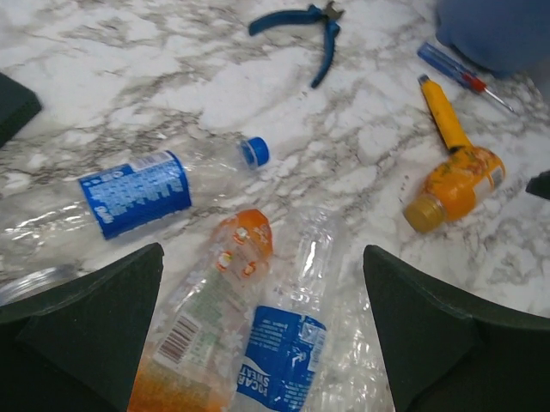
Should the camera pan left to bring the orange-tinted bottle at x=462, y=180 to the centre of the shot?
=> no
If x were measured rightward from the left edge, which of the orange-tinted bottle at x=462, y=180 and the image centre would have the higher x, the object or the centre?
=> the object
